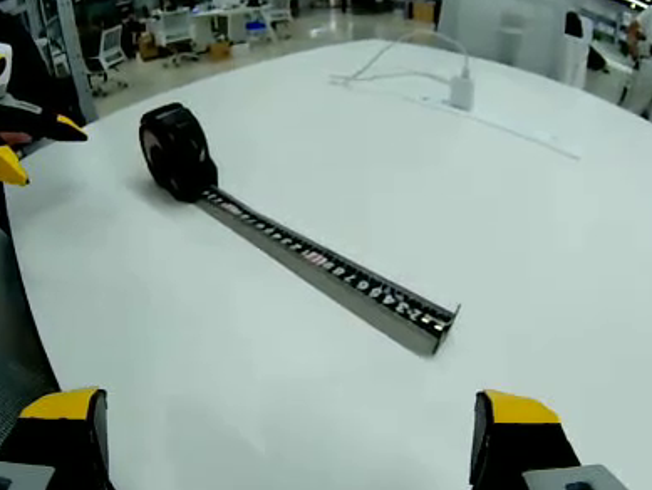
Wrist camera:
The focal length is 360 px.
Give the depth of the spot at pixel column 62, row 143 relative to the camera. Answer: 19.3 inches
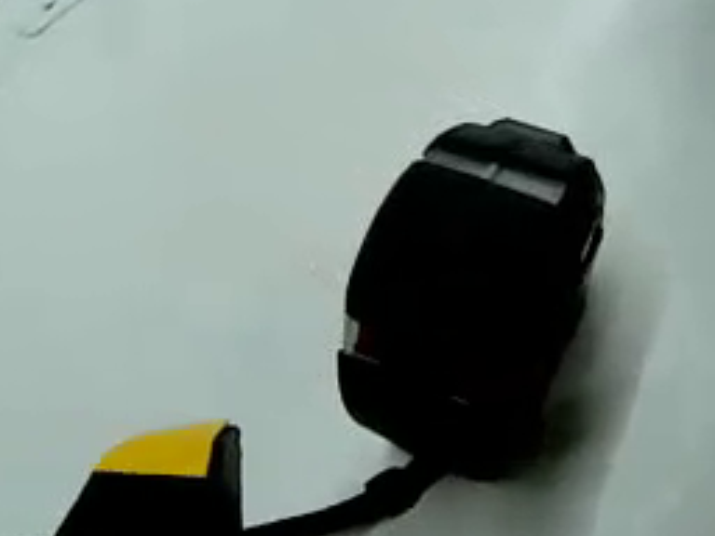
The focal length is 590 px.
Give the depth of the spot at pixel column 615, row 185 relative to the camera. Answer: 8.5 inches
